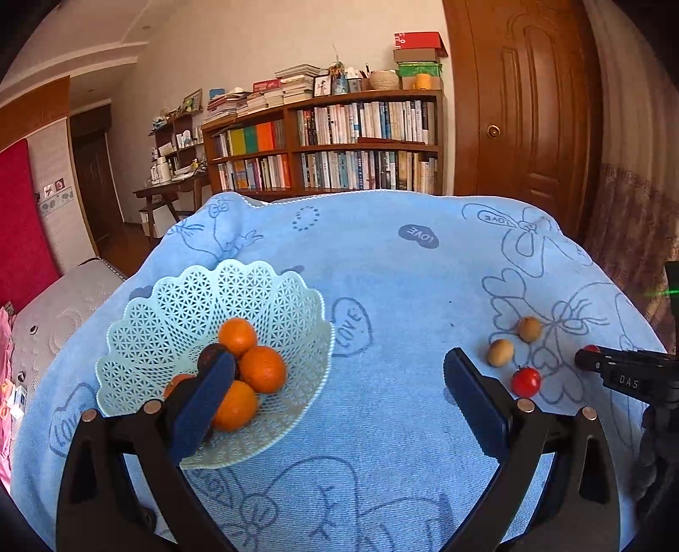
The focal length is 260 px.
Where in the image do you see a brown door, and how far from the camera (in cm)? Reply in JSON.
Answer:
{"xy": [522, 106], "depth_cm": 82.7}

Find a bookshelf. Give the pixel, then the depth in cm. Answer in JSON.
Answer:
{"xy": [340, 140], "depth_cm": 123.9}

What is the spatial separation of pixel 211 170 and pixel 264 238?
1.696m

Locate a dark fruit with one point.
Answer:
(209,356)

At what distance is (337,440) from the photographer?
0.163m

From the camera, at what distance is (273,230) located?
456mm

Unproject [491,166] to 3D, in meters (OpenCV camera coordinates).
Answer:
(0.795, -0.573, 1.081)

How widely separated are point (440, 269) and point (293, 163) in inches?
50.63

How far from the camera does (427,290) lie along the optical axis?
0.297m

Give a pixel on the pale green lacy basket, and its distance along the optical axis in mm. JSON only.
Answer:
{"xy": [170, 314], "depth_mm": 239}

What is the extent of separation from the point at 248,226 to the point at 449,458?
467 mm

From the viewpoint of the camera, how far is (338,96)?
3.484 feet

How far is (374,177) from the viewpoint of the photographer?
126.4 cm

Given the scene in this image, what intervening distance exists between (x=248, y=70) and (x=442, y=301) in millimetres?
2021

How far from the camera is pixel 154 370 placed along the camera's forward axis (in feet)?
0.646

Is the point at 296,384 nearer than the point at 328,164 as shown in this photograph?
Yes

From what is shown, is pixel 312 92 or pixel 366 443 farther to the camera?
pixel 312 92

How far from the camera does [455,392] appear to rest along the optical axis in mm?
93

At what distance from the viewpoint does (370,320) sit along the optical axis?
10.43 inches

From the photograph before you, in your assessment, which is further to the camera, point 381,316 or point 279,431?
point 381,316

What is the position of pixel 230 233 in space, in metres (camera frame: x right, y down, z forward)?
(-0.163, -0.069, 0.376)
